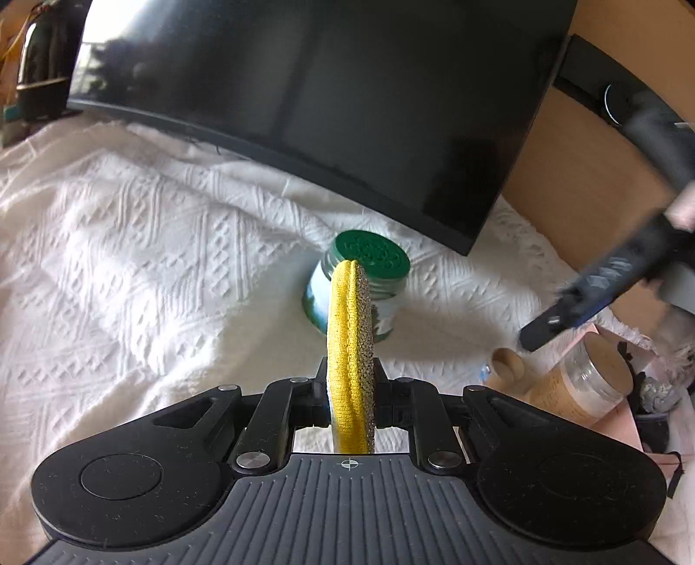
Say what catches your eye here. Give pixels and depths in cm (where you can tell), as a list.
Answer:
- tan lid (609, 364): 20.5 cm
- dark monitor (326, 108): 28.0 cm
- green-lidded jar (372, 276)
- white woven cloth (130, 269): 22.0 cm

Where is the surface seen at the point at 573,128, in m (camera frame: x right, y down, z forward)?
(0.287, -0.202, 0.299)

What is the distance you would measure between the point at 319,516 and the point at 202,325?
0.635ft

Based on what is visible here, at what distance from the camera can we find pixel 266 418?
7.6 cm

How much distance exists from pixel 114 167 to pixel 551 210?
542 millimetres

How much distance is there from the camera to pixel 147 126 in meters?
0.35

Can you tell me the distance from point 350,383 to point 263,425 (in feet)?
0.09

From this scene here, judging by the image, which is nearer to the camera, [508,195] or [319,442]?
[319,442]

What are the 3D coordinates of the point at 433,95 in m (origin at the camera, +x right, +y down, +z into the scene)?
(0.076, -0.168, 0.241)

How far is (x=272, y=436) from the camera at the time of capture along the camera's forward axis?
0.07 metres

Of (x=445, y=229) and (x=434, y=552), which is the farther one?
(x=445, y=229)

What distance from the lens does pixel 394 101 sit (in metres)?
0.26

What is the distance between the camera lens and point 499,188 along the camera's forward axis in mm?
257

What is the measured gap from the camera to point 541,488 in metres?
0.04

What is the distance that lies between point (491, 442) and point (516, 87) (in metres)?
0.28

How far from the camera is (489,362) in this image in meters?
0.29

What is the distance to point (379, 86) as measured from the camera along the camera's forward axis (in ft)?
0.83
